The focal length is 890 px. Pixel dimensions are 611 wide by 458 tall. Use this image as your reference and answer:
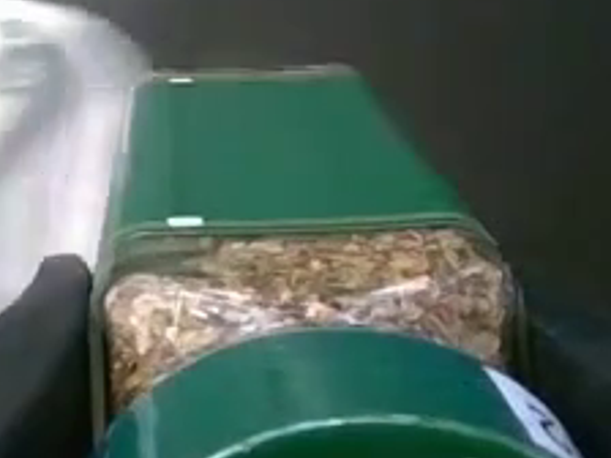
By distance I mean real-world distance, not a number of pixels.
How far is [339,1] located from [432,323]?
195 mm

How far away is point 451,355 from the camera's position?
78 millimetres

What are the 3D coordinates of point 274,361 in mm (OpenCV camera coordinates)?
(-3, 11, 75)

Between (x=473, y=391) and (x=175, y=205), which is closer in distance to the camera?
(x=473, y=391)

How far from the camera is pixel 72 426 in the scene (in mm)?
75

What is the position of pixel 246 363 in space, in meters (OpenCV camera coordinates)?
(-0.005, 0.011, 0.075)

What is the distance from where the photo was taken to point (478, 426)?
6.9 cm

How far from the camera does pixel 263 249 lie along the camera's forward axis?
0.09 m

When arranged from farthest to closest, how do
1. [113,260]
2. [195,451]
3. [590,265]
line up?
1. [590,265]
2. [113,260]
3. [195,451]

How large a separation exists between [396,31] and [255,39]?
0.144 feet

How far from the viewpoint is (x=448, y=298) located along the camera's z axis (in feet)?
0.29

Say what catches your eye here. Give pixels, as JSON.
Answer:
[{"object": "green-lidded glass herb jar", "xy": [339, 366]}]

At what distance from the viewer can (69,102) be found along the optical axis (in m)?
0.26

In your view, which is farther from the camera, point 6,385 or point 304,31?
point 304,31

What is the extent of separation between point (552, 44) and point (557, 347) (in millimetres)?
218

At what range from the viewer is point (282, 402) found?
70mm

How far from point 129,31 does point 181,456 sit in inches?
8.28

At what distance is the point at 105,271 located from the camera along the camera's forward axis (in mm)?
92
